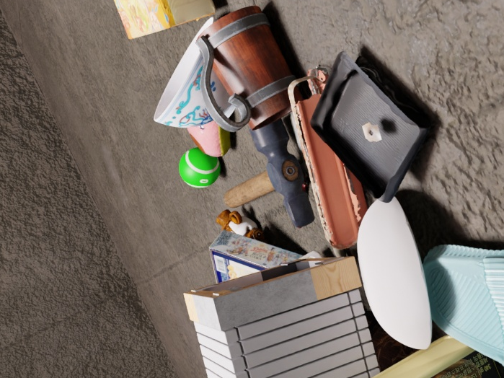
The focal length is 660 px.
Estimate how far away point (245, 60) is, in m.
0.662
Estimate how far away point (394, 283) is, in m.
0.603
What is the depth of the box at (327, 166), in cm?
68.2
